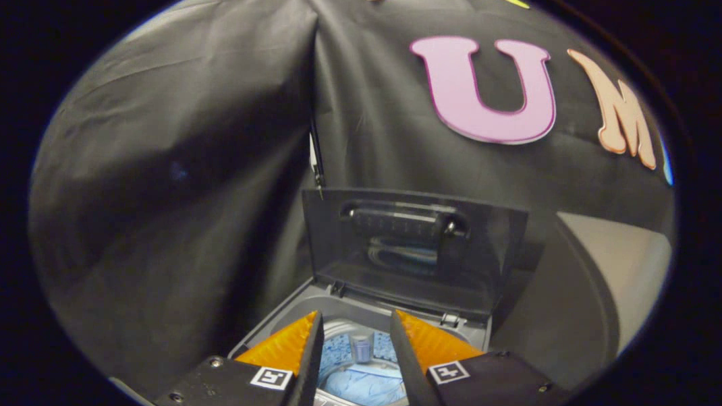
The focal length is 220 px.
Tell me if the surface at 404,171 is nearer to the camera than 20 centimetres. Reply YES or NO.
NO
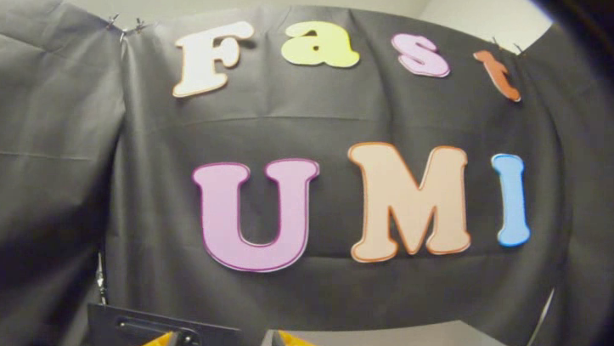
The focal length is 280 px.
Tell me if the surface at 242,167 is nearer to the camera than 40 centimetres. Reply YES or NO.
NO
